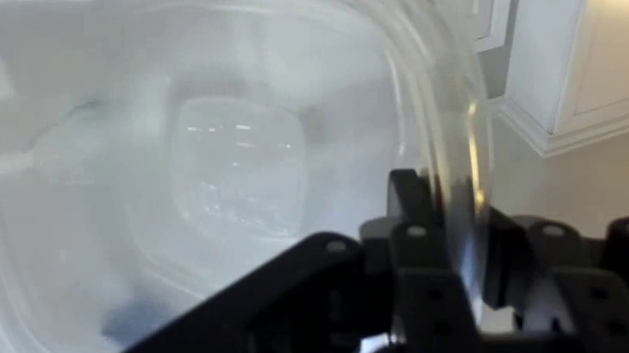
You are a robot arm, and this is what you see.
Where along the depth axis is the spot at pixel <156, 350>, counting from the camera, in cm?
9.1

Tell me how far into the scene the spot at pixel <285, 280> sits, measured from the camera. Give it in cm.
10.8

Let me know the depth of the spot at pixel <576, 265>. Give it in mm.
114

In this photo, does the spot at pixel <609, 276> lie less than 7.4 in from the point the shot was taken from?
Yes

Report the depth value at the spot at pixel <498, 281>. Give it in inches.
4.4

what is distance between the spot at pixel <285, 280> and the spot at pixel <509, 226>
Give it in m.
0.054

